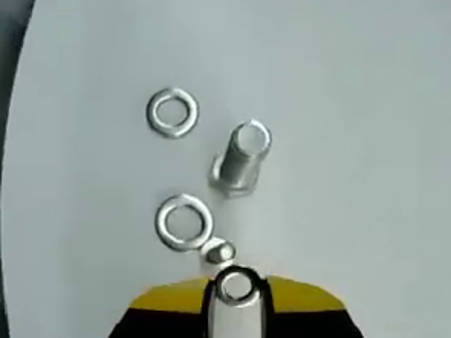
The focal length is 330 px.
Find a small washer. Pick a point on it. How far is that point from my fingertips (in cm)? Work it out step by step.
Where the fingertips would meet: at (252, 269), depth ≈ 12.8 cm
Small washer: at (173, 94), depth ≈ 22.9 cm
Ahead = object depth − fingertip depth = 22.9 − 12.8 = 10.1 cm
Right of the fingertips ≈ -4.8 cm
Down from the fingertips ≈ -8.6 cm
Distance = √(ahead² + right² + down²) = √(10.1² + (-4.8)² + (-8.6)²) = 14.1 cm
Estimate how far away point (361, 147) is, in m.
0.231
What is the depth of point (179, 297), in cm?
9.0
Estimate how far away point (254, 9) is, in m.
0.272
